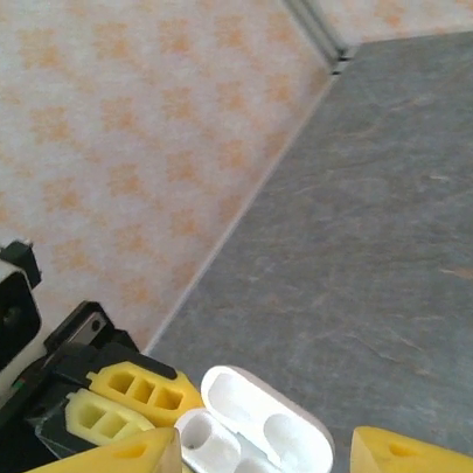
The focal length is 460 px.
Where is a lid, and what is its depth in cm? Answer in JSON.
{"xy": [292, 438], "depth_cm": 16.8}
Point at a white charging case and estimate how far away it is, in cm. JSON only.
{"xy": [256, 449], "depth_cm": 17.3}
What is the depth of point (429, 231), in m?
0.478
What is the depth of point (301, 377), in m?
0.496
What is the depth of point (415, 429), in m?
0.390
